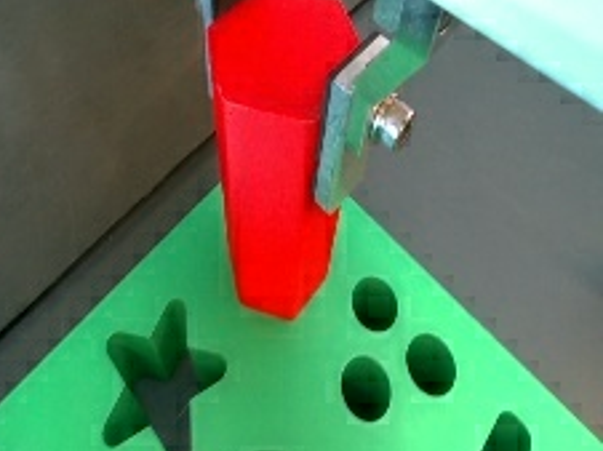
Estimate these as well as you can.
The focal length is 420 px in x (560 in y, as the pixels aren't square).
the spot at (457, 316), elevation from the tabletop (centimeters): 4.8
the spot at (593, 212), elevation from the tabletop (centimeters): 0.0
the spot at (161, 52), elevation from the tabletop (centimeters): 5.0
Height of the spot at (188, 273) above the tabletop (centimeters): 4.8
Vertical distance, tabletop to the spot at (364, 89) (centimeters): 15.8
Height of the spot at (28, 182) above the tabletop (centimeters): 4.2
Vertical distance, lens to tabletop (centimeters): 23.2
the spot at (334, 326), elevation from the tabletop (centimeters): 4.8
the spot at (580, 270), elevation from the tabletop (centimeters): 0.0
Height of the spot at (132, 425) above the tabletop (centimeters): 2.9
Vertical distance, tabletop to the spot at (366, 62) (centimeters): 16.0
